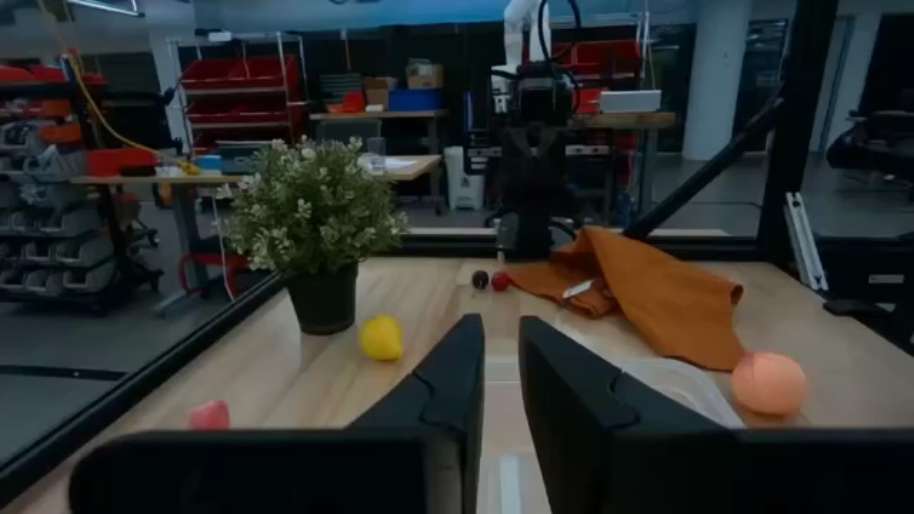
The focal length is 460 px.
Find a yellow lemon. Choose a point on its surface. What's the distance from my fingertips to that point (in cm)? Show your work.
Where the fingertips would meet: at (503, 342), depth ≈ 11.0 cm
Yellow lemon: at (379, 336), depth ≈ 46.4 cm
Forward = object depth - fingertip depth = 46.4 - 11.0 = 35.4 cm
Right of the fingertips ≈ -9.2 cm
Down from the fingertips ≈ 5.6 cm
Total distance = √(forward² + right² + down²) = √(35.4² + (-9.2)² + 5.6²) = 37.0 cm
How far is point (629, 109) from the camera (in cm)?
242.7
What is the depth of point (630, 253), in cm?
61.2
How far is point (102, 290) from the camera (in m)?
2.739
